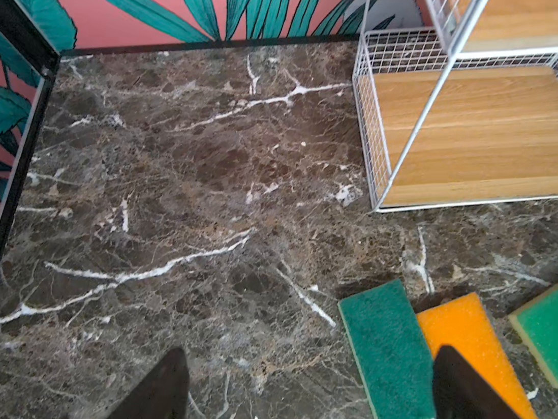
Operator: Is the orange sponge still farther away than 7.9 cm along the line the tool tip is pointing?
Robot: yes
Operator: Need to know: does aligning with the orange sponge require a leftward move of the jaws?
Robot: no
